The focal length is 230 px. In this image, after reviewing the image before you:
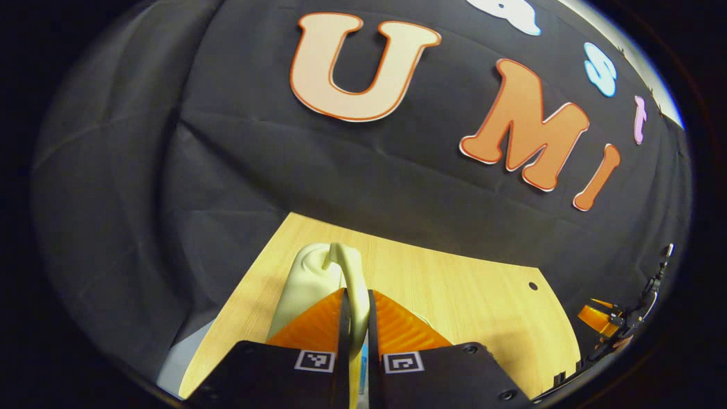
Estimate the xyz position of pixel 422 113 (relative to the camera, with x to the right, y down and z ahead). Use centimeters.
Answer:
(13.9, -24.0, 46.6)

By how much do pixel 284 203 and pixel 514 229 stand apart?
0.79 metres

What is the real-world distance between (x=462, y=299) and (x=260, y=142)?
785mm

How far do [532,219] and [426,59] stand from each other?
2.126ft

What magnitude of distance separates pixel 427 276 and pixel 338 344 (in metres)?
0.63

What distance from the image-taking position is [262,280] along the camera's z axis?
1.523ft

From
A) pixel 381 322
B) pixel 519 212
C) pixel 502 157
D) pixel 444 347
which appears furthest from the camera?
pixel 519 212

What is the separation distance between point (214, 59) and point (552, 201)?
1.16 metres

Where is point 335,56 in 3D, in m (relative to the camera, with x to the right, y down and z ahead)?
(-0.064, -0.388, 0.403)

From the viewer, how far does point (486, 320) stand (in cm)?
49.2

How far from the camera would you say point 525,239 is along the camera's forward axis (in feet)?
2.13

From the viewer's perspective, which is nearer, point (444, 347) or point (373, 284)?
point (444, 347)

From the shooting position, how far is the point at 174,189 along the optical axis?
546mm

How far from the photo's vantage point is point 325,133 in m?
0.52

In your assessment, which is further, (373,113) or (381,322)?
(373,113)

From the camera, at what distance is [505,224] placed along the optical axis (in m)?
0.64

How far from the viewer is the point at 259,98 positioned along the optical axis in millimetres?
476

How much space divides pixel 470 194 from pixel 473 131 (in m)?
0.20

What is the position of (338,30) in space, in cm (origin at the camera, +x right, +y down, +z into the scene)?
(-5.6, -45.7, 36.1)

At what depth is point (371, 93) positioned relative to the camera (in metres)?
0.45

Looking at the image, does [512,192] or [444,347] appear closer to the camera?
[444,347]

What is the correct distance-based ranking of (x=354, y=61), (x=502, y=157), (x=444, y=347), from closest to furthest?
(x=444, y=347) < (x=354, y=61) < (x=502, y=157)

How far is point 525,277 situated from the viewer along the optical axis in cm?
71.1
